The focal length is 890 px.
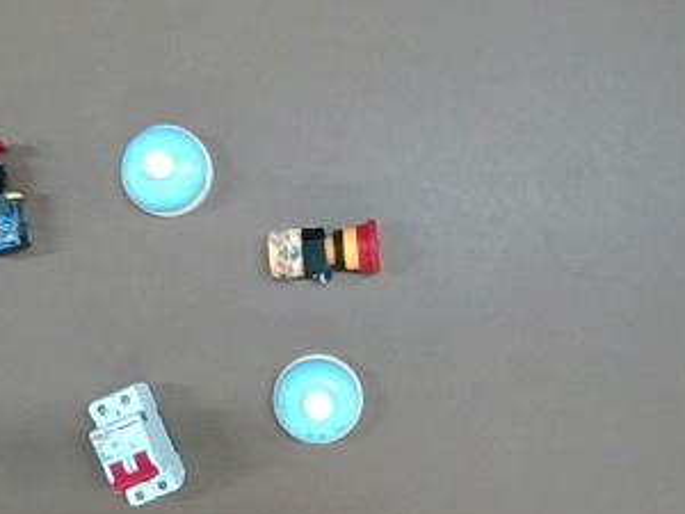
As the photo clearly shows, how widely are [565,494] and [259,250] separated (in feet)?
0.937

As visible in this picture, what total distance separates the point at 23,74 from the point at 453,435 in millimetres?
405

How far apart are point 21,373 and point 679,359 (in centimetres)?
47.9

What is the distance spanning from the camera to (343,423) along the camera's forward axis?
61.3 cm

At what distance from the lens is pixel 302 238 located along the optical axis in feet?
2.012

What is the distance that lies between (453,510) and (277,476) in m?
0.131

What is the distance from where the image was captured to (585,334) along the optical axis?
0.643 metres

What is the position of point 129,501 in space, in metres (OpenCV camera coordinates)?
(-0.157, 0.179, 0.631)

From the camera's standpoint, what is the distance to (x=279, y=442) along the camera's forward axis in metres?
0.636

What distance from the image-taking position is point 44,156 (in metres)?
0.639

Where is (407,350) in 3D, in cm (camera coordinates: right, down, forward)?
(4.7, 6.8, 64.0)

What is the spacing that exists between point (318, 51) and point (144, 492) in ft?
1.087

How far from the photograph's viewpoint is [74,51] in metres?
0.641

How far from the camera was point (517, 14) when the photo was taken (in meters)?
0.648

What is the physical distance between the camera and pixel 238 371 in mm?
637

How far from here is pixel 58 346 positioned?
635mm

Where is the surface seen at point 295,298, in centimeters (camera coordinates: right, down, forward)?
(-3.4, 3.0, 64.0)

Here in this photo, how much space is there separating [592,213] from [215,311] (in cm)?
28.0
